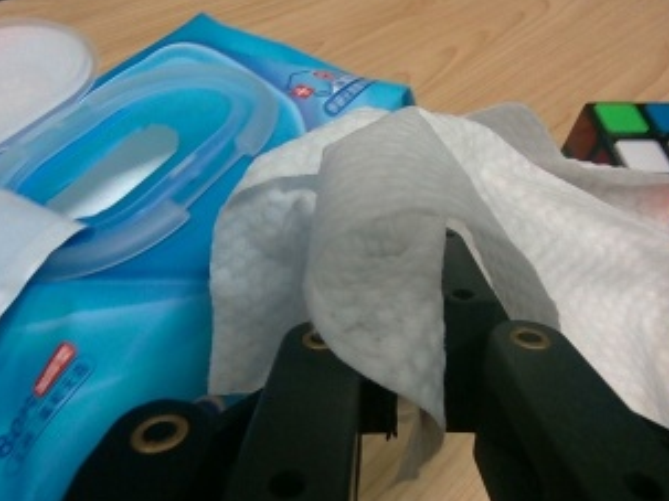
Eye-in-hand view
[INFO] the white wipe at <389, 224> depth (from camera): 7.7 cm
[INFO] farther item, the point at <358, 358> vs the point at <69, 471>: the point at <69, 471>
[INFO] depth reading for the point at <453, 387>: 7.6 cm
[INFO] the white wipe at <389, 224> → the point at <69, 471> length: 8.6 cm
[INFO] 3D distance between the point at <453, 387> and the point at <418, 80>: 26.6 cm
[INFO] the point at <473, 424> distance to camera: 7.8 cm
